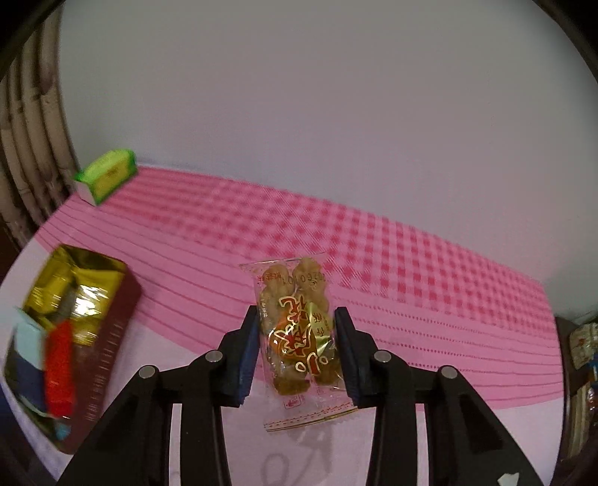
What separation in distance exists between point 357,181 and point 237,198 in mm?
196

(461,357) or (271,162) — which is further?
(271,162)

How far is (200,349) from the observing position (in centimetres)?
20.1

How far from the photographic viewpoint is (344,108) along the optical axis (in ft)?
0.905

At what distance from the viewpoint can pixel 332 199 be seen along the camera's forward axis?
1.264ft

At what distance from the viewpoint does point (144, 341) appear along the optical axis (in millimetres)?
194

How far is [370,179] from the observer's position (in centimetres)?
34.2

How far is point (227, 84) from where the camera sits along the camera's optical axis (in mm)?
282

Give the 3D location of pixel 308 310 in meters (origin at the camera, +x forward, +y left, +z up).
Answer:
(0.104, -0.005, -0.026)

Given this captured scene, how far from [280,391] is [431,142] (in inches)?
13.79

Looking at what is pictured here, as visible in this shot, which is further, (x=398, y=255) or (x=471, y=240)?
(x=471, y=240)

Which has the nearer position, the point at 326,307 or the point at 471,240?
the point at 326,307

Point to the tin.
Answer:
(108, 347)

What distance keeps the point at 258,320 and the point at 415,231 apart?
33.9 centimetres

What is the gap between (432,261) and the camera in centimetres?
31.4

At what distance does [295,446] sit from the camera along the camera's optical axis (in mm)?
149

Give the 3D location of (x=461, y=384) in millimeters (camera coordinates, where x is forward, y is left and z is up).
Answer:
(52, -53, -43)

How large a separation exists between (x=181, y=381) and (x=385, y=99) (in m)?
0.353
